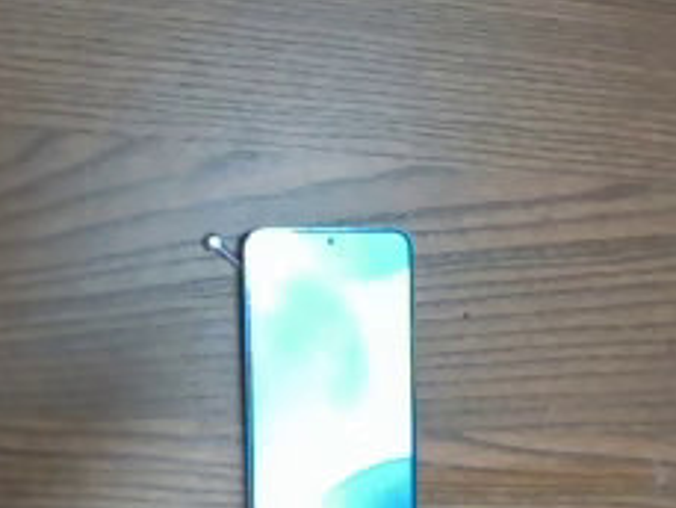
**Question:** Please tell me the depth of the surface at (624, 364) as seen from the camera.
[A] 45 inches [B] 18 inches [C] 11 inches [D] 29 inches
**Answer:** B

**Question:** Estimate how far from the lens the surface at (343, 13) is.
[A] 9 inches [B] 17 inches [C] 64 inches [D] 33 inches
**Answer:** B

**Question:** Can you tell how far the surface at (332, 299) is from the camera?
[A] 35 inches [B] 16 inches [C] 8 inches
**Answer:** B

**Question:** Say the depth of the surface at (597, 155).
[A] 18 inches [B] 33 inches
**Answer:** A

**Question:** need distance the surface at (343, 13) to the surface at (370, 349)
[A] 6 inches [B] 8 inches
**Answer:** A

